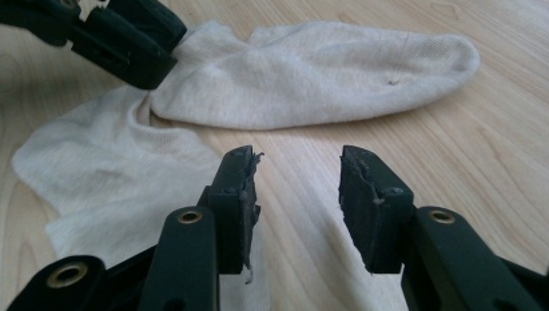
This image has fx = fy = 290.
pixel [393, 267] camera range: 74mm.
further back: pixel [404, 154] or pixel [206, 250]: Pixel [404, 154].
distance between pixel [274, 112] and pixel [393, 267]: 107mm.
depth at pixel [225, 199]: 73mm.
